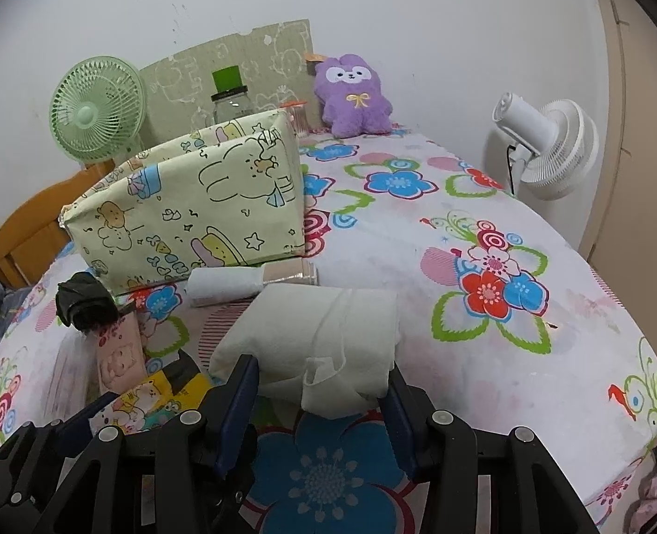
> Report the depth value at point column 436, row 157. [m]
0.373m
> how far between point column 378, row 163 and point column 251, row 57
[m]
0.433m
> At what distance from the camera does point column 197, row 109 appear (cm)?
55.2cm
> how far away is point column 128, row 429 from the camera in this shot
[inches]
3.7in
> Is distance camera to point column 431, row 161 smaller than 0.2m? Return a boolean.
false
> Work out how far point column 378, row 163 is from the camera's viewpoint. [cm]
36.3cm
